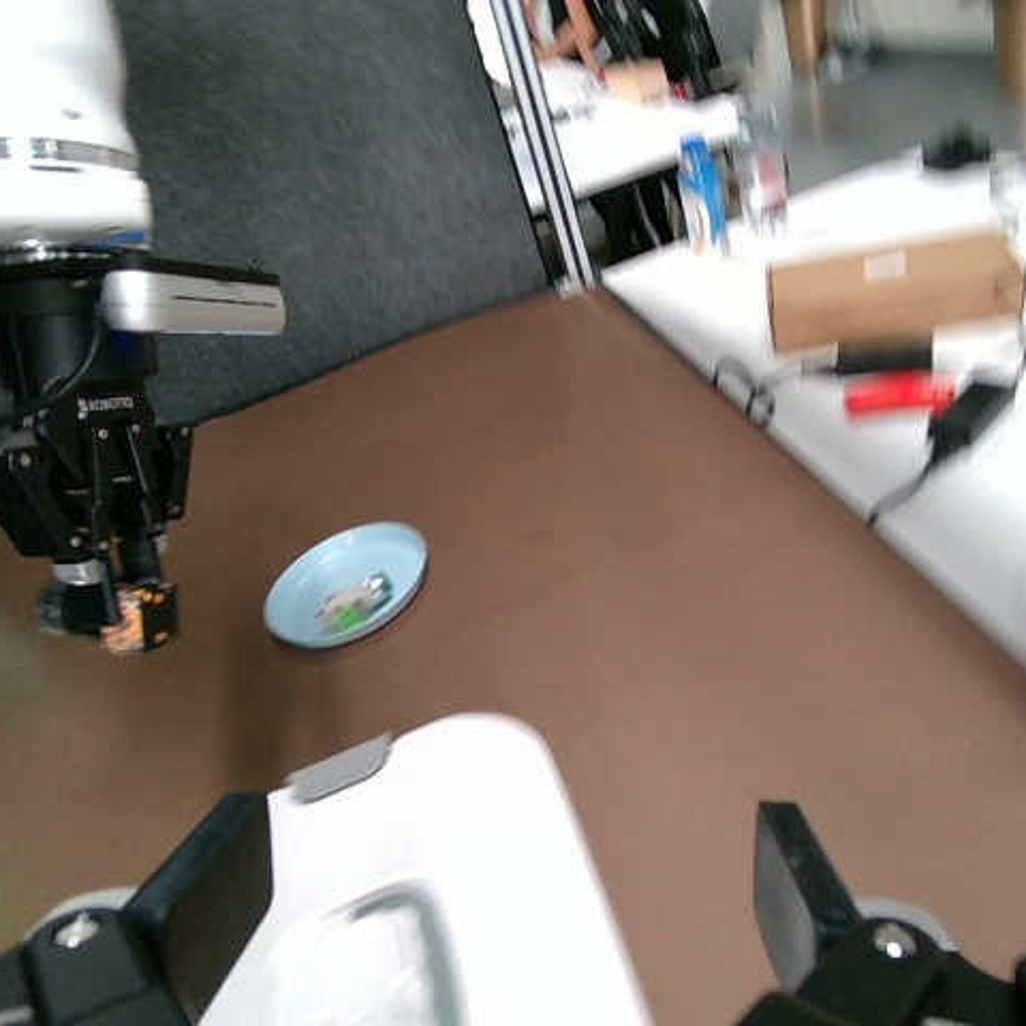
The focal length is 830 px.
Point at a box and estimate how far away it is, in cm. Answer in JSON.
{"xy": [896, 289], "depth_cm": 100.8}
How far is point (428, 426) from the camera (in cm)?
117.7
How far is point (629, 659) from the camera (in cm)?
72.2
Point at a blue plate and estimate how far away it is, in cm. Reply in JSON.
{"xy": [392, 550], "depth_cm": 93.3}
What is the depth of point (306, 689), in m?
0.803
